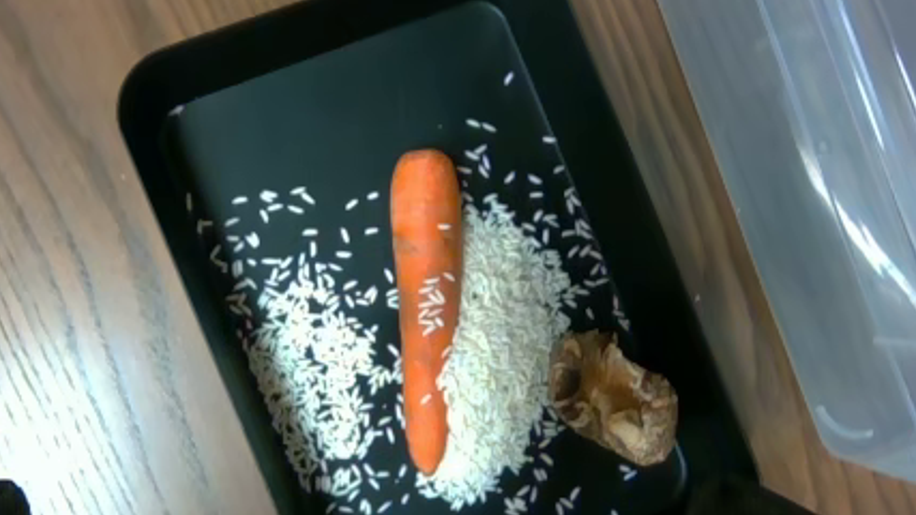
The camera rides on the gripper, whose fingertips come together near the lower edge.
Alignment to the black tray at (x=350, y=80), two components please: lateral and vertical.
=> 0.6 cm left, 0.9 cm up
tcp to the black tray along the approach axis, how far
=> approximately 24.7 cm
